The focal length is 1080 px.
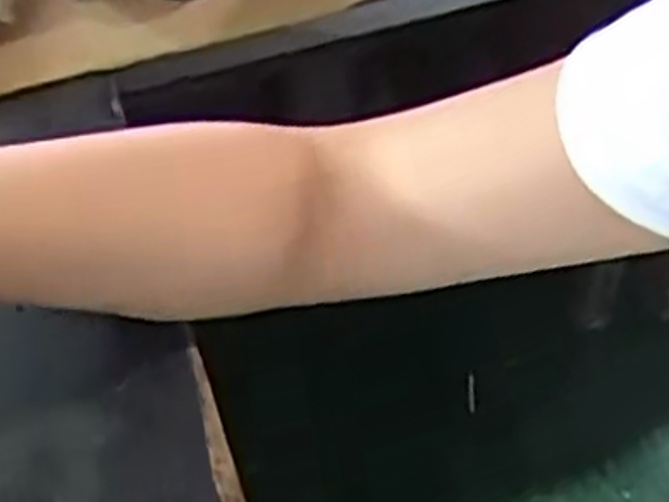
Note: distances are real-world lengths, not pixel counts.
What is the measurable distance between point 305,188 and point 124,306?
0.07 metres

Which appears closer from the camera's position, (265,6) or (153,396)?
(153,396)

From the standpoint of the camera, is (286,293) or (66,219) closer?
(66,219)

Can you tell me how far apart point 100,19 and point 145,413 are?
20.7cm

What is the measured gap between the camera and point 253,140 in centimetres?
38.5

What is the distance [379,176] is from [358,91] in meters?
0.24

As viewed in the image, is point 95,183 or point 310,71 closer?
point 95,183

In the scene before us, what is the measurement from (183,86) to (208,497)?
0.27 meters

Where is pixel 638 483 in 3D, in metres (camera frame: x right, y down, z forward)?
(0.306, 0.235, 1.095)

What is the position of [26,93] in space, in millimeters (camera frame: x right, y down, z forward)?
(-131, -67, 458)

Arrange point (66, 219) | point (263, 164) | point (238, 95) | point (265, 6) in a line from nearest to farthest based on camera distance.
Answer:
point (66, 219) → point (263, 164) → point (265, 6) → point (238, 95)

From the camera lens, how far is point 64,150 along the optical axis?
1.146 ft

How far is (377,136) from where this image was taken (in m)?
0.38

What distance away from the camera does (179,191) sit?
36.8 centimetres

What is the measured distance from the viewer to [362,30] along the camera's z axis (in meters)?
0.57

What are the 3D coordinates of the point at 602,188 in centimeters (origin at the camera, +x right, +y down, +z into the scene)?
(7.6, -1.8, 30.6)

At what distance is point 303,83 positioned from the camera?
585 millimetres

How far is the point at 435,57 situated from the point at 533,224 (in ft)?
0.88

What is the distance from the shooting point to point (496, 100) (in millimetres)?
352

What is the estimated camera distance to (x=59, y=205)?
0.34 meters

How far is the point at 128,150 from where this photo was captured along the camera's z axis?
0.36 meters

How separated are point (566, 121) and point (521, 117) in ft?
0.13

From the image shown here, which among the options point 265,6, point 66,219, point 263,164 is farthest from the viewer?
point 265,6
